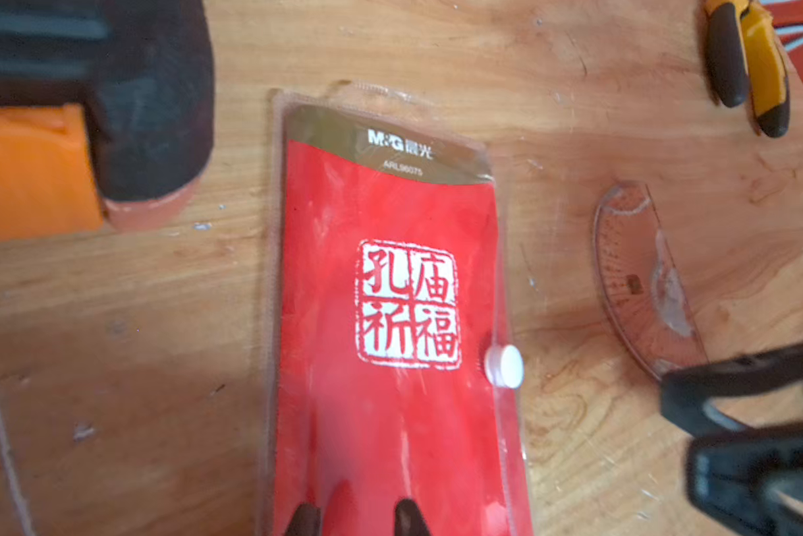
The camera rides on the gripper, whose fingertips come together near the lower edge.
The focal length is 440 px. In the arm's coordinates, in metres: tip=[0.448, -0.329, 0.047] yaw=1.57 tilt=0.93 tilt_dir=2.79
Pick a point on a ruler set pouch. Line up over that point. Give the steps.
Ruler set pouch: at (393, 417)
Going straight down, the gripper lands at: (320, 513)
Error right in the picture ≈ 0.021 m
Error up in the picture ≈ 0.022 m
Picture right, in the arm's axes = (cos(yaw), sin(yaw)) = (cos(1.57), sin(1.57)) = (0.001, 1.000)
Picture up, in the arm's axes = (-sin(yaw), cos(yaw)) = (-1.000, 0.001)
Move = error right · picture right + error up · picture up = 0.021 · (0.001, 1.000) + 0.022 · (-1.000, 0.001) = (-0.022, 0.021) m
New position = tip + move = (0.448, -0.329) + (-0.022, 0.021) = (0.426, -0.308) m
Length of the move = √((-0.022)² + 0.021²) = 0.030 m
Lined up already (within 0.02 m)? 0.030 ≥ 0.02, so no
